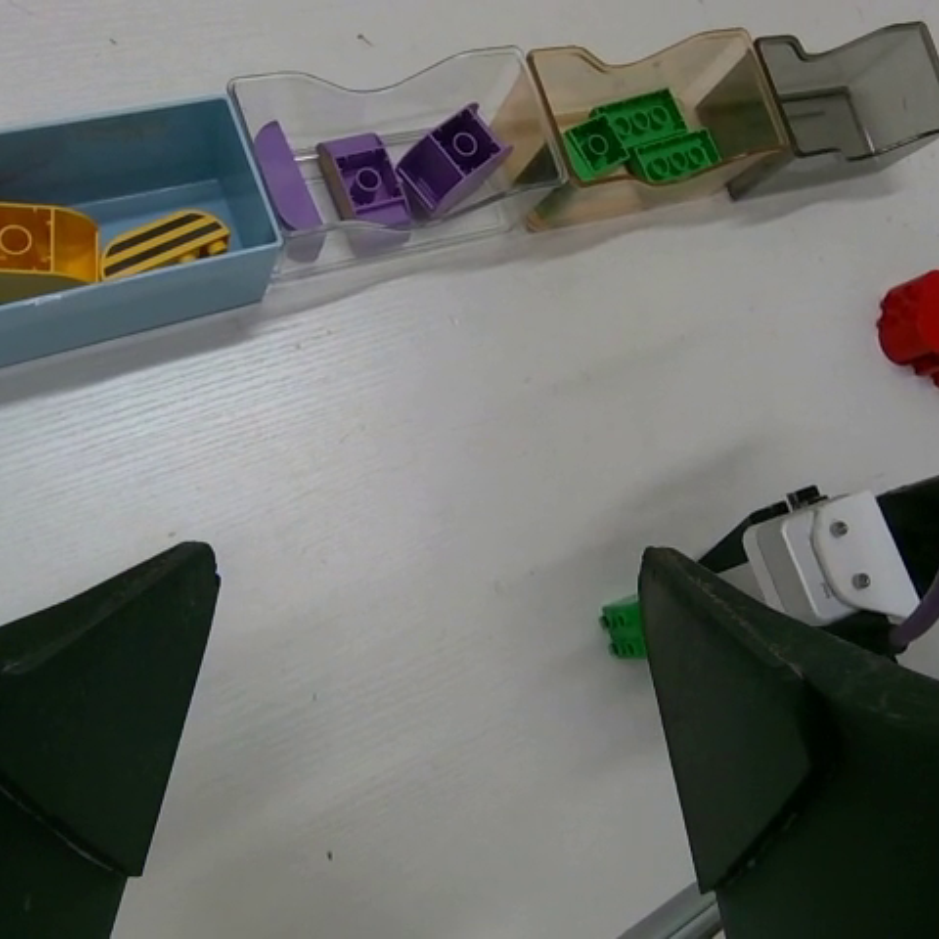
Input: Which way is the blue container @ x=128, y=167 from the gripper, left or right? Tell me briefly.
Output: Left, judging by the image.
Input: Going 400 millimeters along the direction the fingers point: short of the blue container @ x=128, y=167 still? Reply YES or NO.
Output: NO
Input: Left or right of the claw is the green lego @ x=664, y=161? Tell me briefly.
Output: Easy: right.
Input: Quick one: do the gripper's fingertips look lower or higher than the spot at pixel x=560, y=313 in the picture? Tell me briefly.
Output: The gripper's fingertips are lower in the picture.
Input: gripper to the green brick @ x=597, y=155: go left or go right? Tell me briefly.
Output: Hmm, right.
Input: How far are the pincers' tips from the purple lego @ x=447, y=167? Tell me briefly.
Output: My estimate: 315 millimeters.
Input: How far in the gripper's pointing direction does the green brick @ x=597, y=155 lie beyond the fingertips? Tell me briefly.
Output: Close to 366 millimeters.
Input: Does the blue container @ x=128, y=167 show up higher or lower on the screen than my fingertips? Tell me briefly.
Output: The blue container @ x=128, y=167 is higher in the image.
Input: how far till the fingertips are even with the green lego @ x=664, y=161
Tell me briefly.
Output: Roughly 390 millimeters ahead of the tips.
